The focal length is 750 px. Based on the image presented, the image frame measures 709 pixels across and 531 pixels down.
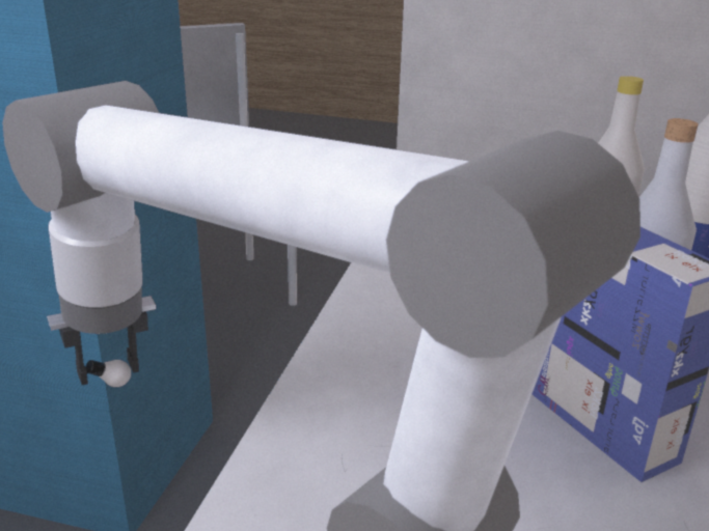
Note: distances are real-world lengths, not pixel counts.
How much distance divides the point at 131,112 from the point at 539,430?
0.519 m

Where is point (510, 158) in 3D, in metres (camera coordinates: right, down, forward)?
(0.070, -0.048, 0.332)

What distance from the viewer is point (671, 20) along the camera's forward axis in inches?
47.03

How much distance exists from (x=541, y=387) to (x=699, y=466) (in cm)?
17.5

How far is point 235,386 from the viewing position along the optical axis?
209.7 cm

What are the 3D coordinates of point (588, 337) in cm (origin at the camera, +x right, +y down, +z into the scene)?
(23.4, 7.2, 74.3)

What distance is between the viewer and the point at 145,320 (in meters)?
0.701

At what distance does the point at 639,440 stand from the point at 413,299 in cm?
46.0

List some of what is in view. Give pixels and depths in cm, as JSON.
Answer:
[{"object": "box", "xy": [639, 355], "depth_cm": 68.7}, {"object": "bulb", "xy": [110, 371], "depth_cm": 71.8}]

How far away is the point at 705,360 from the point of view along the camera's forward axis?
2.236ft

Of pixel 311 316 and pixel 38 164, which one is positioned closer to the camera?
pixel 38 164

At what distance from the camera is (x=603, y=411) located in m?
0.744

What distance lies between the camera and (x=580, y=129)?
1306mm

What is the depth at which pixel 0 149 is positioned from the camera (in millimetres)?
1240

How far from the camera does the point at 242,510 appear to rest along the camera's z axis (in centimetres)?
67.9

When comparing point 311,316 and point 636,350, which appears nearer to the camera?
point 636,350

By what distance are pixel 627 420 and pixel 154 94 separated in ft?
3.558

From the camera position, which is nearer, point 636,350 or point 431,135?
point 636,350
